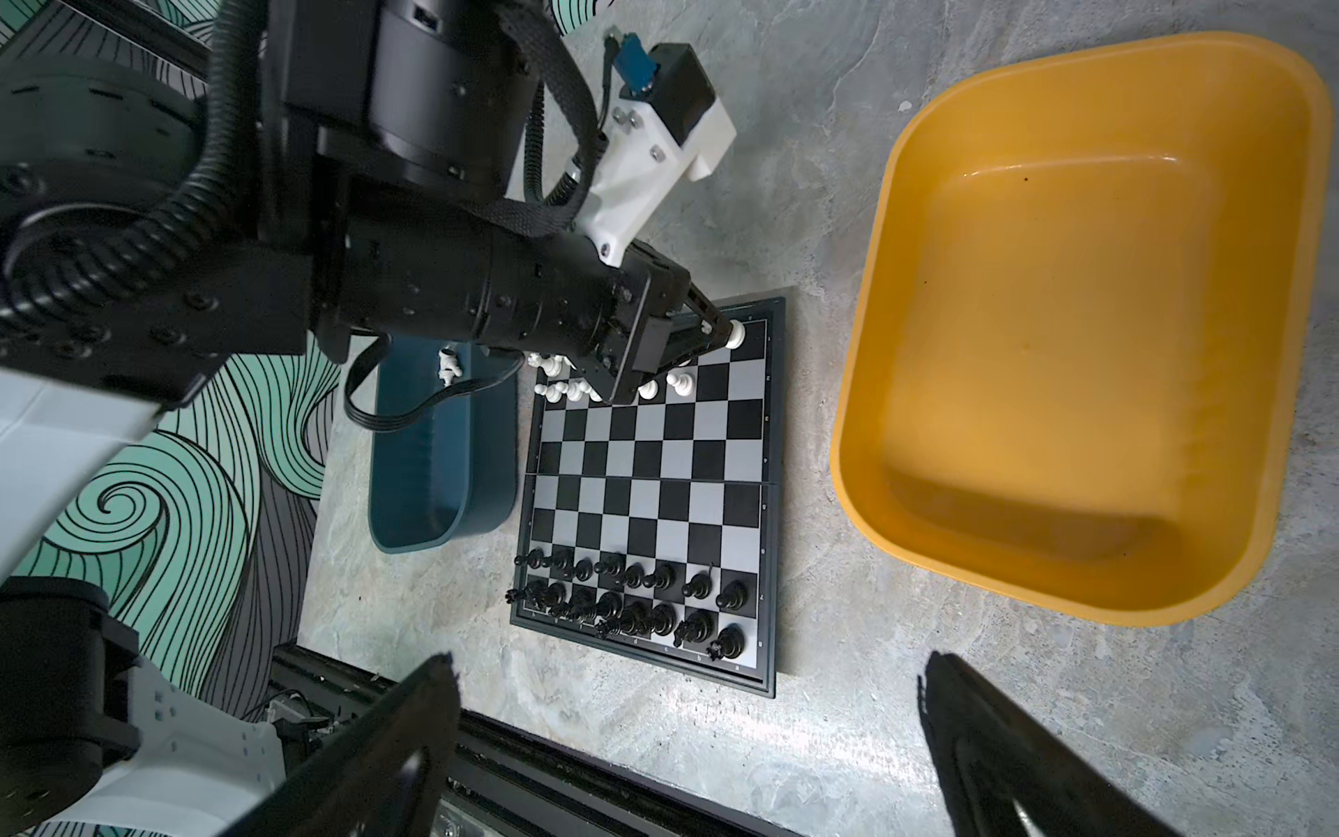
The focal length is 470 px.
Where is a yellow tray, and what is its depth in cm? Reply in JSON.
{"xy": [1076, 358], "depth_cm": 26.0}
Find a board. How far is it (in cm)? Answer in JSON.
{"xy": [653, 480], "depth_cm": 36.6}
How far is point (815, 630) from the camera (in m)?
0.31
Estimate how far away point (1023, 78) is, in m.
0.24
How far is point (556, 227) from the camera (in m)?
0.19
